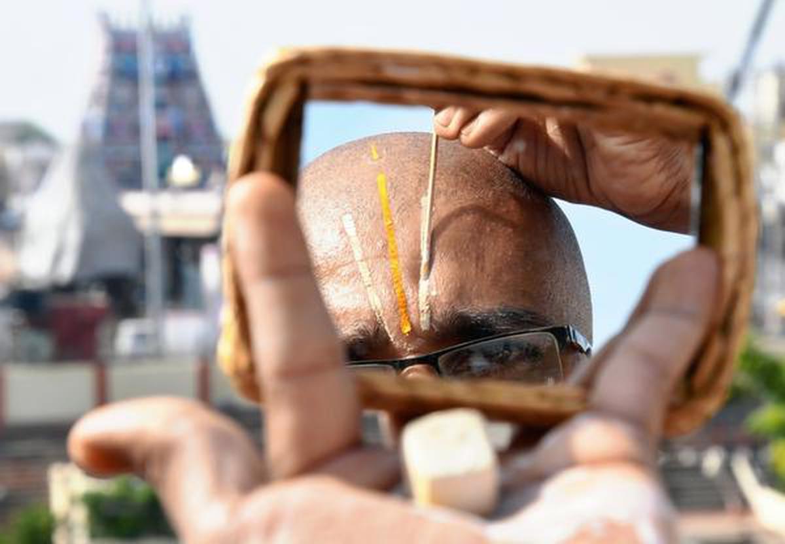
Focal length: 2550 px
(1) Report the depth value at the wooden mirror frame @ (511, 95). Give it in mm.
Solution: That's 656 millimetres.
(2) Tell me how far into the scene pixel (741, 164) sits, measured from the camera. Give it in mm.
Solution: About 659 millimetres.
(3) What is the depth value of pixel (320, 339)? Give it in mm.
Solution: The camera is 605 millimetres from pixel (320, 339).
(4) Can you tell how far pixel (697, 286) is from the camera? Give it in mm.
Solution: Close to 643 millimetres.
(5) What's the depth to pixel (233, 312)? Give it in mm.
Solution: Approximately 642 millimetres.
